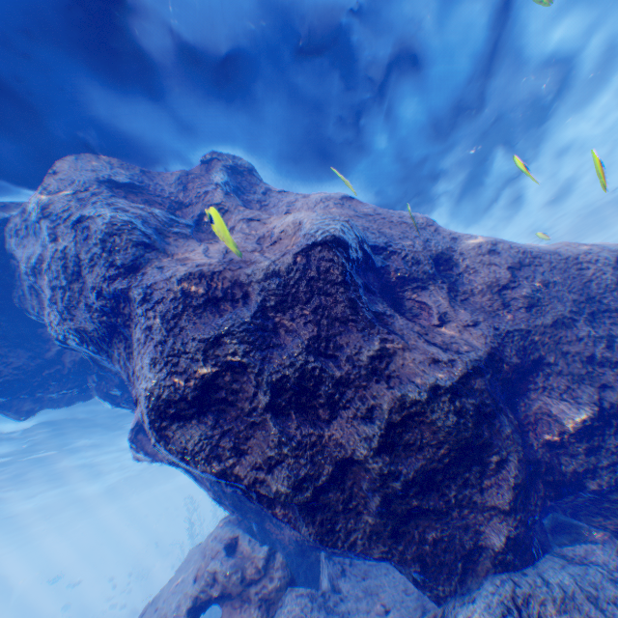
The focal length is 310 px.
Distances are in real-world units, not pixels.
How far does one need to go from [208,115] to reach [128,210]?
290 cm

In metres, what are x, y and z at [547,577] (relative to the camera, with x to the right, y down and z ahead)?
(3.01, 3.39, 3.89)

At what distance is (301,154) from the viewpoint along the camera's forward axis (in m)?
8.30

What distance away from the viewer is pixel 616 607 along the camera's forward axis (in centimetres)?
372

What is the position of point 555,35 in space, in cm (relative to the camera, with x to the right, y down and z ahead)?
(670, -743, 839)

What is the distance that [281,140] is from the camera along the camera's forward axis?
772cm

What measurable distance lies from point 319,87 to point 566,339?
23.1ft

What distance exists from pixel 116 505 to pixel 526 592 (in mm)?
67170

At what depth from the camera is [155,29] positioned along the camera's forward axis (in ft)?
16.7

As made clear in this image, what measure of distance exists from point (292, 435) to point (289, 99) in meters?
7.00

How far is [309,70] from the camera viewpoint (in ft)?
21.7

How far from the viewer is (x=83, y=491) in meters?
32.4

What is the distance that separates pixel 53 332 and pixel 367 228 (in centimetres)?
594

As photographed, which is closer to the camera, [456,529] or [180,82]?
[456,529]

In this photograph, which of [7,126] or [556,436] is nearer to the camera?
[556,436]

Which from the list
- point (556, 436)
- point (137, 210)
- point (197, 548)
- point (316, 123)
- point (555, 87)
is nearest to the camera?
point (556, 436)

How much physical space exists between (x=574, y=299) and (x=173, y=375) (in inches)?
253

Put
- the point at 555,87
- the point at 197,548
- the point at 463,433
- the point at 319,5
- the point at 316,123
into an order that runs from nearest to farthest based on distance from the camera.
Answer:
1. the point at 463,433
2. the point at 319,5
3. the point at 197,548
4. the point at 316,123
5. the point at 555,87

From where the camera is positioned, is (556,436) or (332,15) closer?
(556,436)

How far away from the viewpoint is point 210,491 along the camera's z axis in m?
6.64

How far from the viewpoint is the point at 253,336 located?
4188 millimetres

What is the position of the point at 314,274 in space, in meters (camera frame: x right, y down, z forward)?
(0.08, -0.49, 4.42)

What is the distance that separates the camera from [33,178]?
6199mm
